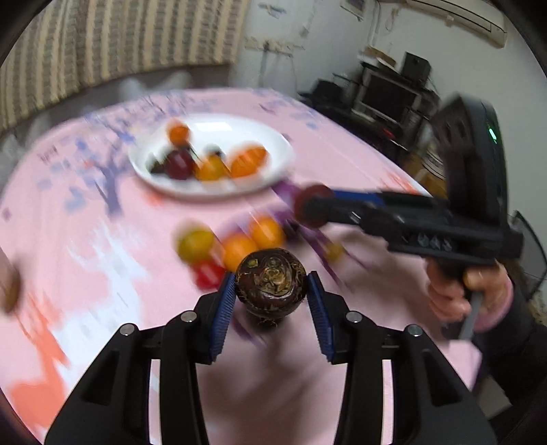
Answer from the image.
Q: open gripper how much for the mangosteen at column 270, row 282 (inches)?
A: Around 1.6 inches, I'd say.
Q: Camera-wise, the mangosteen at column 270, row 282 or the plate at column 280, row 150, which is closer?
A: The mangosteen, it seems.
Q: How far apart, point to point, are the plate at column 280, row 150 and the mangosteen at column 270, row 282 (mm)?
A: My estimate is 275 millimetres.
